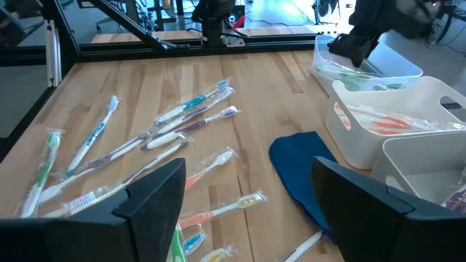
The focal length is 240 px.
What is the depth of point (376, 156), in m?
0.328
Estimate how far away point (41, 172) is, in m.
0.340
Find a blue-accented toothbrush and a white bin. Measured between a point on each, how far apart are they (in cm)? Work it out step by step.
Blue-accented toothbrush: at (183, 108), depth ~ 46.9 cm
White bin: at (387, 69), depth ~ 50.4 cm
Difference across the image ~ 43.8 cm
Depth difference = 50.4 - 46.9 = 3.5 cm
Straight-line distance = sqrt(difference across the image**2 + depth difference**2) = sqrt(43.8**2 + 3.5**2) = 43.9 cm
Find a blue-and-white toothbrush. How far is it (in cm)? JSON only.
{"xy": [112, 105], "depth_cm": 46.4}
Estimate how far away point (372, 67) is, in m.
0.557
